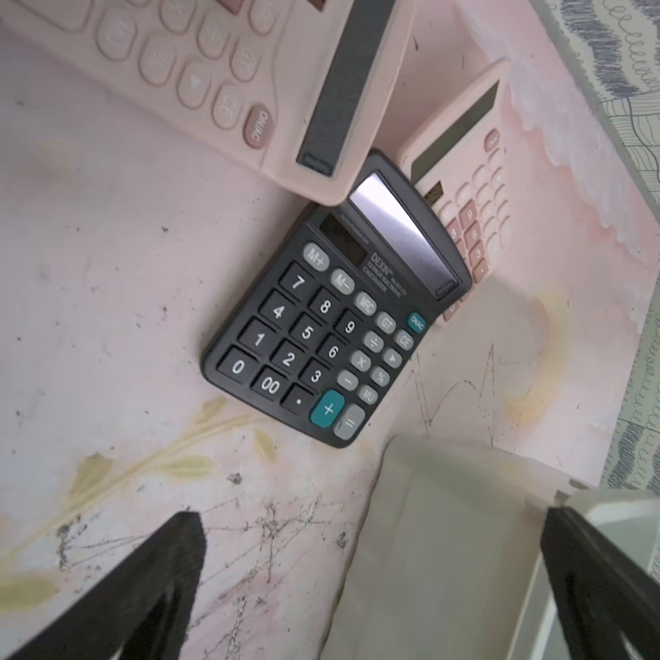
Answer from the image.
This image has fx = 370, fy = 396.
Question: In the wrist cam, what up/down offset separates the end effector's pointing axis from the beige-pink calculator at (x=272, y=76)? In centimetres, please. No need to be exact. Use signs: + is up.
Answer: 11

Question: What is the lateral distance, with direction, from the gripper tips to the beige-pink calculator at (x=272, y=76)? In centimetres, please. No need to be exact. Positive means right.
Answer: -5

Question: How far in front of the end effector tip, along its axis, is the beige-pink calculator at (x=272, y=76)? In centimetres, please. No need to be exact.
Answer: 14

